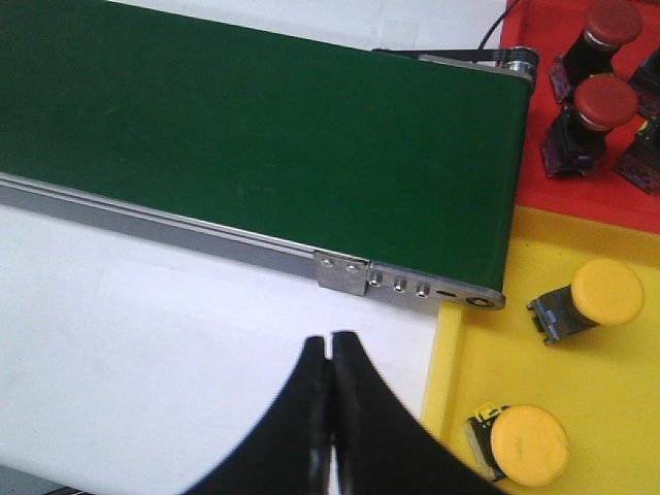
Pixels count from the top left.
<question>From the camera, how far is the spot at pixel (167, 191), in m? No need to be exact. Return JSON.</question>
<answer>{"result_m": 0.32}</answer>
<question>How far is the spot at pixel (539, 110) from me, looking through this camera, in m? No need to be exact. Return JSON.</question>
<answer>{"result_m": 0.41}</answer>
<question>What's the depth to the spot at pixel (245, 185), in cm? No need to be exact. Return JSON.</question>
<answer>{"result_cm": 32}</answer>
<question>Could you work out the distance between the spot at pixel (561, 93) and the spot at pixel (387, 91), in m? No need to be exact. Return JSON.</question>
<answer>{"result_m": 0.16}</answer>
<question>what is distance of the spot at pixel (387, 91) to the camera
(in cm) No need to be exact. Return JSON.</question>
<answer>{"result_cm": 34}</answer>
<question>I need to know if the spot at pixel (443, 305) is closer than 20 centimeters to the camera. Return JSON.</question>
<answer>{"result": false}</answer>
